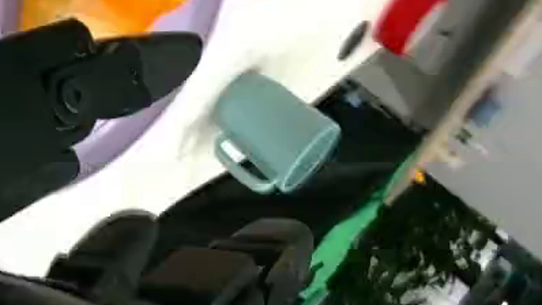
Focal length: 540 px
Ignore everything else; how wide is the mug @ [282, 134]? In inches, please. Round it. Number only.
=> 5
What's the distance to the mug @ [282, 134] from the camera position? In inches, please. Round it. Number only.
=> 18
